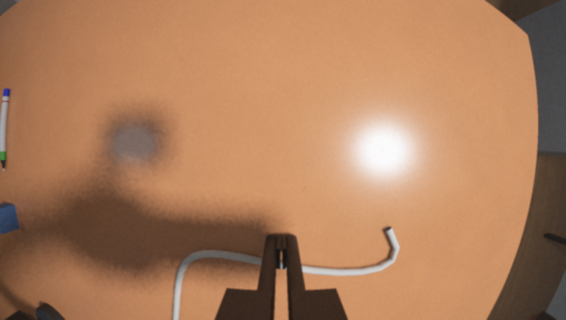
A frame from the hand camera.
<question>Estimate the camera's range to the spot at (406, 69). Roughly is fine.</question>
<answer>Estimated at 14 cm.</answer>
<question>please estimate depth for the spot at (56, 65)
Roughly is fine.</question>
<answer>I'd estimate 13 cm.</answer>
<question>quick q: the spot at (410, 104) under 20 cm from the cam?</question>
<answer>Yes</answer>
<question>Using depth, how far is the spot at (90, 146) from the spot at (524, 137)? Roughly is fine.</question>
<answer>Roughly 42 cm in a straight line.</answer>
<question>How far does the camera sit from the spot at (90, 146)? Roughly is fine.</question>
<answer>Approximately 14 cm.</answer>
<question>Give me the depth of the spot at (78, 109). Roughly is fine.</question>
<answer>I'd say 14 cm.</answer>
